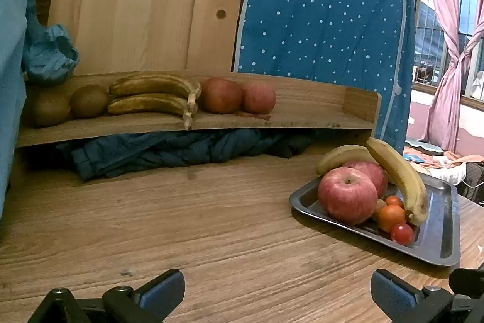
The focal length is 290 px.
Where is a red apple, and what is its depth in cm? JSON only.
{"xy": [346, 192], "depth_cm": 28.6}
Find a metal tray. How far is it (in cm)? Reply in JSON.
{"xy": [436, 245], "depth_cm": 29.7}
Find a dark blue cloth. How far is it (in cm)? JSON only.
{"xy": [108, 156], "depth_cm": 32.9}
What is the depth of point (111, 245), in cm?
22.3
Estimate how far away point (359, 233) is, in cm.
27.5
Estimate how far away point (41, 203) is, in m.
0.256
